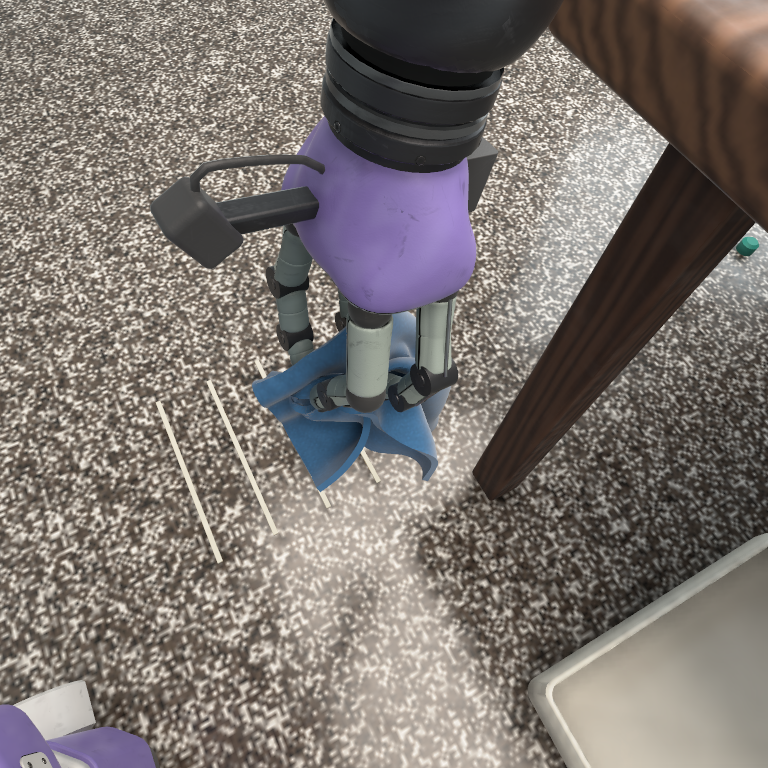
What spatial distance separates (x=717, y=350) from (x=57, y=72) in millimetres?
1653

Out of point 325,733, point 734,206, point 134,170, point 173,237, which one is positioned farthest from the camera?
point 134,170

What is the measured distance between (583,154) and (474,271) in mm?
469

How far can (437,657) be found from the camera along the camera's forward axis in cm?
79.2

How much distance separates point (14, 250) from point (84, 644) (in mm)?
781

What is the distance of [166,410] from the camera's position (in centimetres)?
95.0

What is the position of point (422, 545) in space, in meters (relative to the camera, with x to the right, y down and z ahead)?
(0.061, 0.256, 0.865)

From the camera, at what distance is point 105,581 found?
2.683 feet

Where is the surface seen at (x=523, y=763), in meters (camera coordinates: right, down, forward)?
(0.189, 0.514, 0.738)

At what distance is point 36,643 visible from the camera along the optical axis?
0.776m

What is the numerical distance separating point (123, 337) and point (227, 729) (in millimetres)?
677

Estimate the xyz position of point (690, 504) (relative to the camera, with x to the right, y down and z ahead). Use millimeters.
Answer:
(516, 203, 918)

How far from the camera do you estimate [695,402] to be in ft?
3.311

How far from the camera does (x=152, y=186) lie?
3.914ft

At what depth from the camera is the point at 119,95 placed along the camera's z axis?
1.326 metres

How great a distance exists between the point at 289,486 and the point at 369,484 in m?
0.132

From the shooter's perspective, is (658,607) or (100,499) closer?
(658,607)

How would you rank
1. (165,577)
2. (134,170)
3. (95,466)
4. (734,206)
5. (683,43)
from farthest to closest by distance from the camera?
1. (134,170)
2. (95,466)
3. (165,577)
4. (734,206)
5. (683,43)

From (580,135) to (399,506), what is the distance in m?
1.035

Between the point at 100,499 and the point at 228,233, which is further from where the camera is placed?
the point at 100,499

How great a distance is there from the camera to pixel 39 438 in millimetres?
916

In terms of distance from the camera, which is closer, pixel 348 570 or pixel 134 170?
pixel 348 570

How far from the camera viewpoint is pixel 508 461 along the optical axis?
76.5 cm
